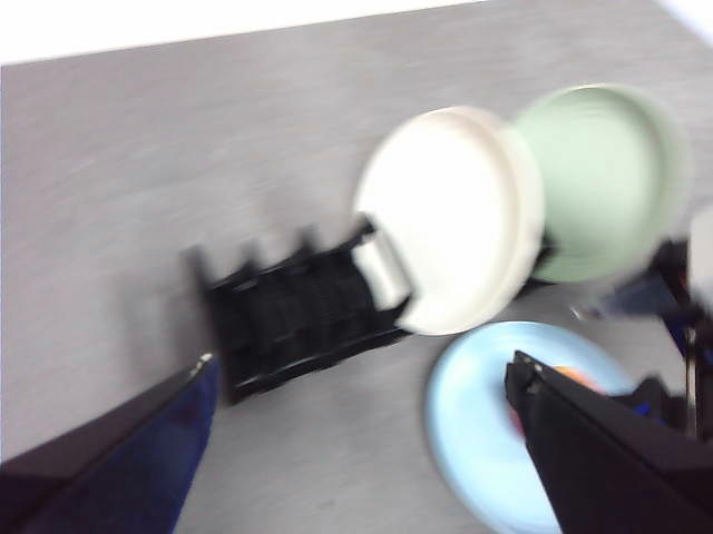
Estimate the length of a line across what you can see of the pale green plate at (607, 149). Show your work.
Actual span ≈ 18.6 cm
Opposite edges: (594, 85), (617, 271)
Span in pixels = √((617 − 594)² + (271 − 85)²) = 187 px
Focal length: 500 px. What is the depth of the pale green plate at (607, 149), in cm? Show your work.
Depth = focal length × actual span / span in pixels = 500 × 18.6 / 187 = 49.7 cm
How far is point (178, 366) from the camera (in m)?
0.456
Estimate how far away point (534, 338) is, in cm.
50.8
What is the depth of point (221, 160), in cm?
60.1
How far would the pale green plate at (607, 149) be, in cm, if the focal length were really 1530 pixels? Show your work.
Depth = focal length × actual span / span in pixels = 1530 × 18.6 / 187 = 152.2 cm
